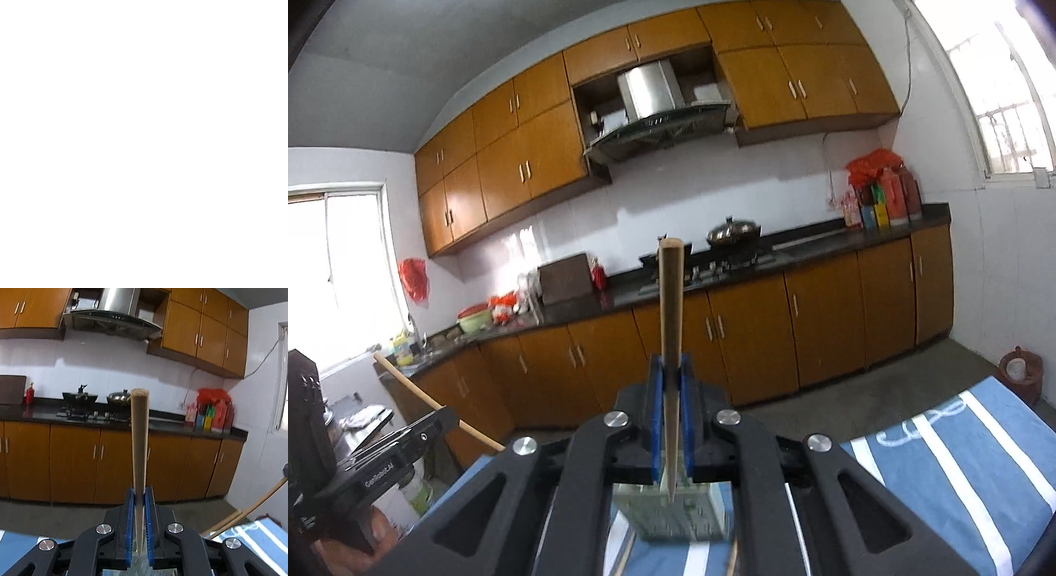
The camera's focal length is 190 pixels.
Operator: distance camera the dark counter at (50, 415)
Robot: 1.29 m
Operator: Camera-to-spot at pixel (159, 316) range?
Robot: 1.64 m
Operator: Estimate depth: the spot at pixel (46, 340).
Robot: 1.51 m
